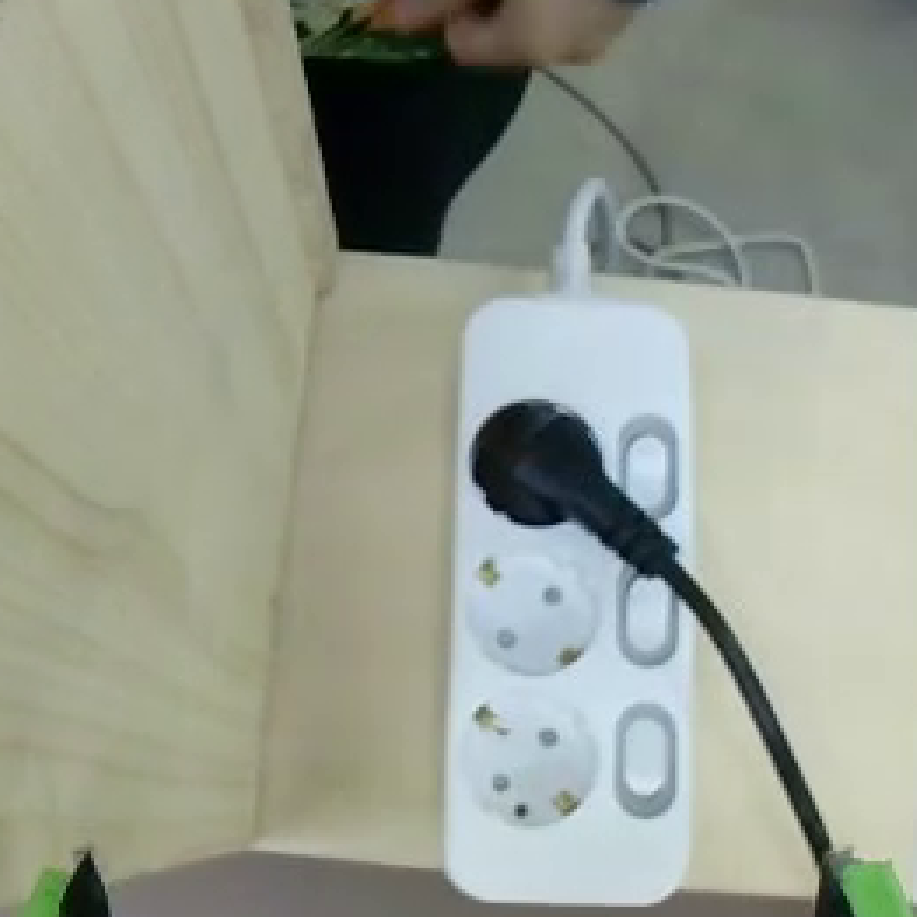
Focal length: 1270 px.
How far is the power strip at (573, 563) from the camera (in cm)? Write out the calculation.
Physical size ≈ 18.2 cm
Endpoints: (567, 900), (578, 295)
Size in pixels = √((578 - 567)² + (900 - 295)²) = 605 px
Depth = focal length × physical size / size in pixels = 1270 × 18.2 / 605 = 38.2 cm
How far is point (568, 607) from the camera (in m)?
0.354
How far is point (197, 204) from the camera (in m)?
0.239
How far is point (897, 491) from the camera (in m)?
0.398
